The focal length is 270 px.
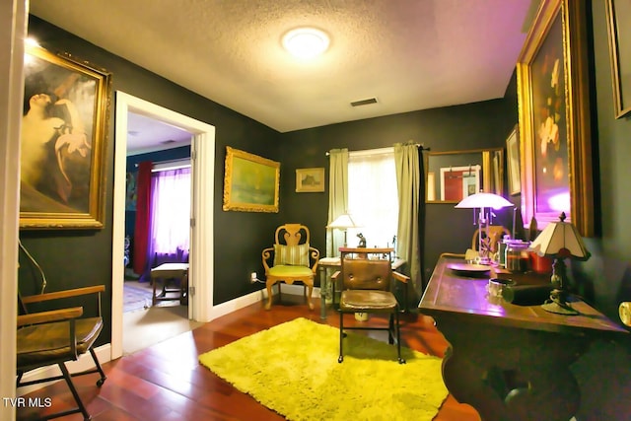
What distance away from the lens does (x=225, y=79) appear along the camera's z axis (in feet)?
8.86

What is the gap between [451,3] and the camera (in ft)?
5.60

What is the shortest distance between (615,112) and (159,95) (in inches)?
123

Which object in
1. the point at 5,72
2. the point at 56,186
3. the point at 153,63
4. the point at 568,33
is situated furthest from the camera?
the point at 153,63

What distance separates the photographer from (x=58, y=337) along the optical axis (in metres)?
1.64

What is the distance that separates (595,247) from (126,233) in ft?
22.0

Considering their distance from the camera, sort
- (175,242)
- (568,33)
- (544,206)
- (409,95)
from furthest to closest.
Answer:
(175,242), (409,95), (544,206), (568,33)

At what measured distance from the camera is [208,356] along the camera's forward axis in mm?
2258

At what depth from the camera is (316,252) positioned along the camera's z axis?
3768 millimetres

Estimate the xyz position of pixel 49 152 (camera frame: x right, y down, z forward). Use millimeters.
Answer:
(-1848, -405, 1906)

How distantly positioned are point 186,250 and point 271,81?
3486 millimetres

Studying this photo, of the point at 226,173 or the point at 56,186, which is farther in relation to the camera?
the point at 226,173

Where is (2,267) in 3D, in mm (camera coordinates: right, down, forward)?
(-650, 119, 569)

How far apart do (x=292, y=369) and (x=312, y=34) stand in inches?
98.3

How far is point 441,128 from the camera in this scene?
336 centimetres

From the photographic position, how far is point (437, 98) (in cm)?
309

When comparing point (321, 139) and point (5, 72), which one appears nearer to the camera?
point (5, 72)

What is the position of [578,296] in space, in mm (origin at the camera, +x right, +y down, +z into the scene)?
(1171, 382, 1222)

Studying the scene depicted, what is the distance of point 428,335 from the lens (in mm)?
2676

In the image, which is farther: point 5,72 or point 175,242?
point 175,242

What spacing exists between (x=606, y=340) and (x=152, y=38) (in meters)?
3.04

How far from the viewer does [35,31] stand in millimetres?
1843

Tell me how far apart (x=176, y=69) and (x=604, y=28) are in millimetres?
2842
